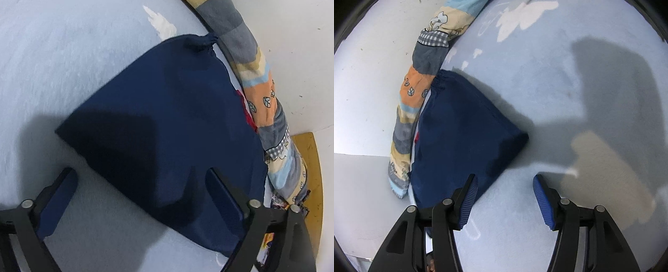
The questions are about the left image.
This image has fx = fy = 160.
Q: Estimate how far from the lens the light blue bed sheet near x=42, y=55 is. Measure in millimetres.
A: 88 mm
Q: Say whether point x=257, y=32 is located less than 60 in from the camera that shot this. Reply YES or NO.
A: YES
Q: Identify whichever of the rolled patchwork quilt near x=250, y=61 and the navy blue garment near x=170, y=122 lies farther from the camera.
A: the rolled patchwork quilt
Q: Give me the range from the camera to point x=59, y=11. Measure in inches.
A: 3.8 in
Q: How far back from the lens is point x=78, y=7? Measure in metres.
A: 0.113 m
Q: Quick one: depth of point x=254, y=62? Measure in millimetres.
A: 454 mm
